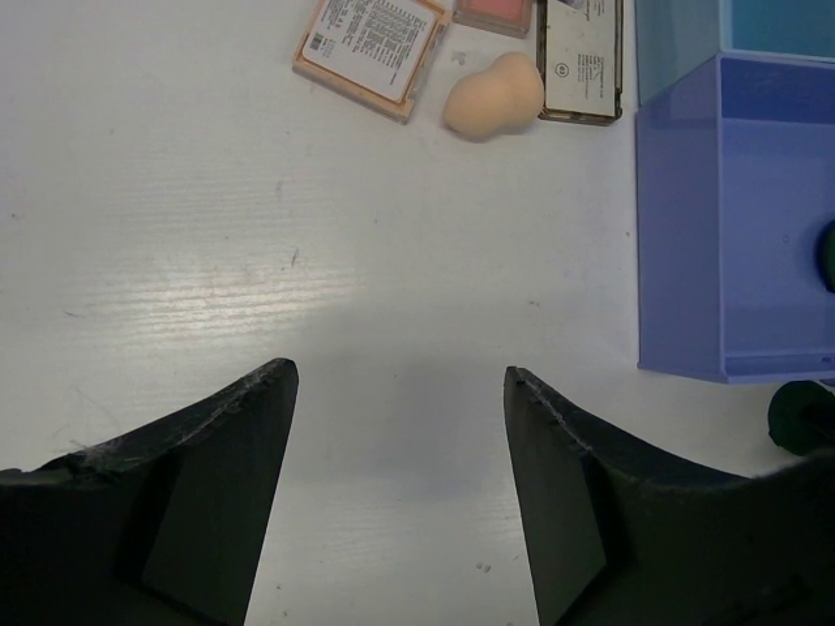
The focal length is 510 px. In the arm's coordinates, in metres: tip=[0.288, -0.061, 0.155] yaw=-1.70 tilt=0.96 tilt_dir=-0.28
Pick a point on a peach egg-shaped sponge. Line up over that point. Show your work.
Peach egg-shaped sponge: pixel (492, 94)
Spot straight below the gripper: (356, 361)
Error right in the image ≈ 0.068 m
Error up in the image ≈ 0.144 m
Image right, in the arm's axes = (cos(yaw), sin(yaw)) = (cos(-1.70), sin(-1.70)) = (-0.129, -0.992)
Image up, in the arm's axes = (-sin(yaw), cos(yaw)) = (0.992, -0.129)
Move = error right × image right + error up × image up = 0.068 × (-0.129, -0.992) + 0.144 × (0.992, -0.129) = (0.134, -0.086) m
Target = tip + move = (0.288, -0.061) + (0.134, -0.086) = (0.422, -0.147) m
Length of the move = √(0.134² + (-0.086)²) = 0.159 m
Lined up to begin with (within 0.02 m)? 0.159 ≥ 0.02, so no
